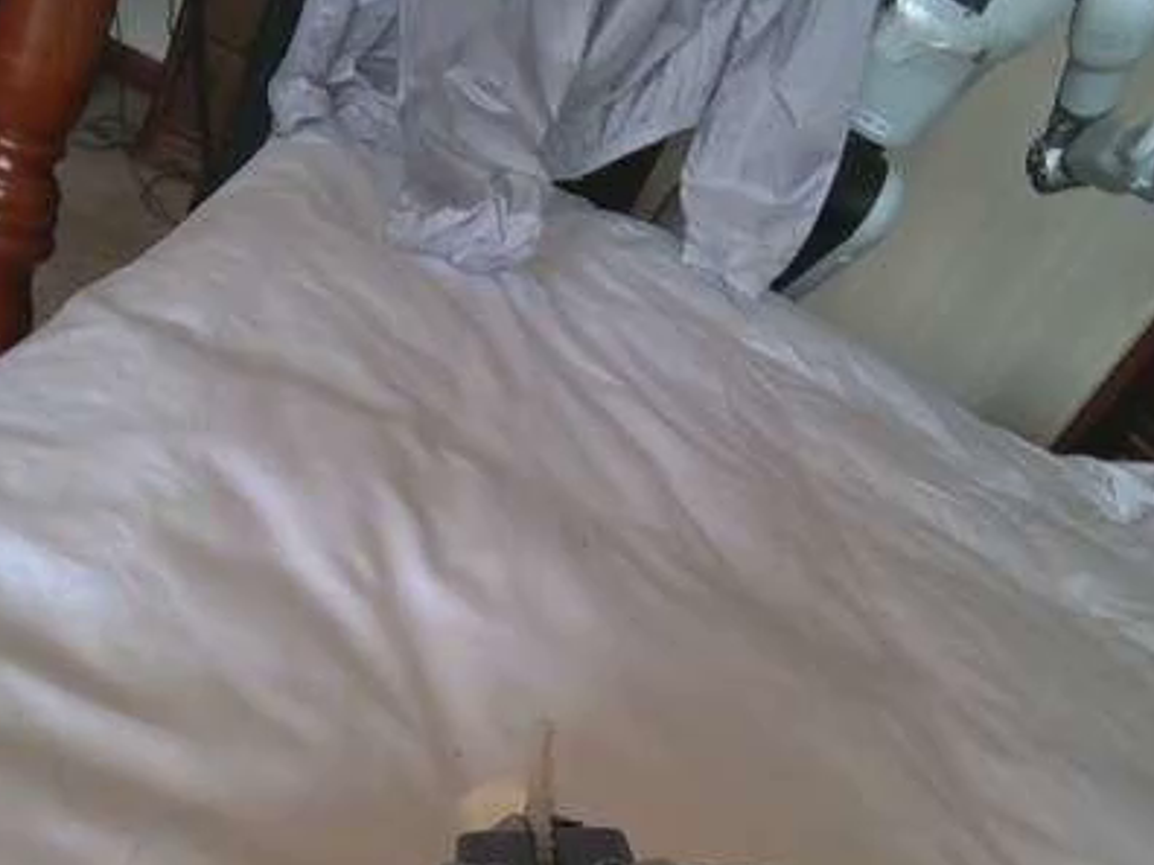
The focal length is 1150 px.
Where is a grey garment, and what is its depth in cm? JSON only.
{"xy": [514, 30], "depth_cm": 107.7}
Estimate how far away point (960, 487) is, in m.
1.070
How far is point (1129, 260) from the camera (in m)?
3.246
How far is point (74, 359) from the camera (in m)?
0.518
